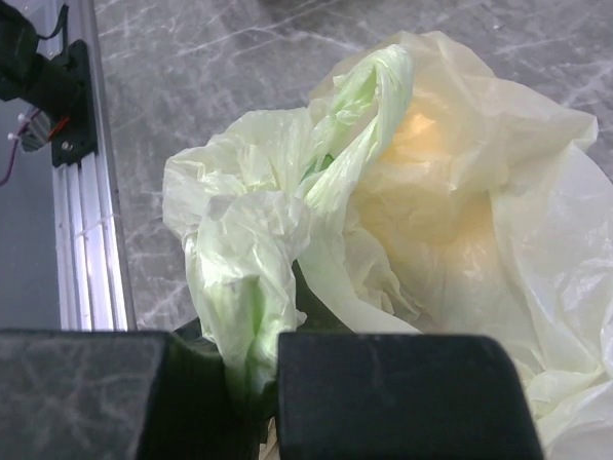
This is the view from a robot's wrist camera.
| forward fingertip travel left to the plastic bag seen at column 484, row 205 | 5.5 cm |
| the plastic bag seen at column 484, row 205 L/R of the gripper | right |
